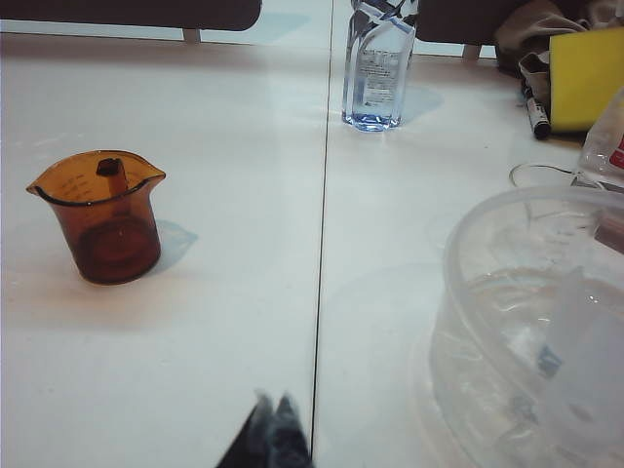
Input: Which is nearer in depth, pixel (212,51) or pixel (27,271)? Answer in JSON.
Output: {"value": "pixel (27,271)"}
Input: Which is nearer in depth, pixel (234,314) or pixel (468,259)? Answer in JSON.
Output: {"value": "pixel (234,314)"}
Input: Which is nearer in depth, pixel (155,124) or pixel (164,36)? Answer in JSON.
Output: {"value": "pixel (155,124)"}
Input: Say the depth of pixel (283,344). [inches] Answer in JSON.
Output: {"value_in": 9.5}
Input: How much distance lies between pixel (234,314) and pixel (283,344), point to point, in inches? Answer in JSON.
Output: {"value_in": 1.4}
